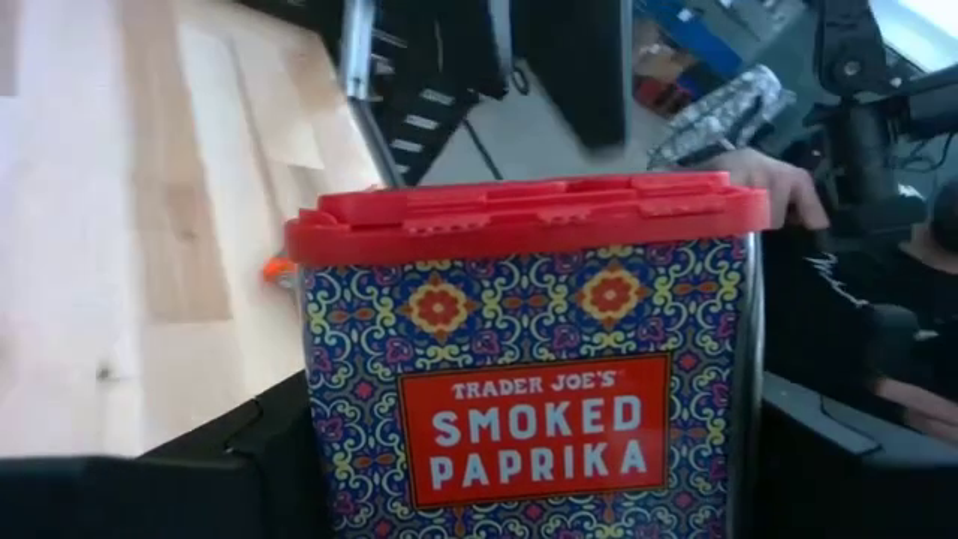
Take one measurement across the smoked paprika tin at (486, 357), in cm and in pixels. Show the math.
Actual span ≈ 6.3 cm
Endpoints: (307, 359), (759, 355)
Span in pixels = √((759 - 307)² + (359 - 355)²) = 452 px
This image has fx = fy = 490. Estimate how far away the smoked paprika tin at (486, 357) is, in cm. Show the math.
Depth = focal length · actual span / span in pixels = 490 · 6.3 / 452 = 6.8 cm
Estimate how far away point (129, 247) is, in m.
0.25
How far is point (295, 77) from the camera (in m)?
0.45
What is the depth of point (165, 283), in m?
0.25
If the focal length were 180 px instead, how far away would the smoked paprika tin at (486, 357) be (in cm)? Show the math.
Depth = focal length · actual span / span in pixels = 180 · 6.3 / 452 = 2.5 cm
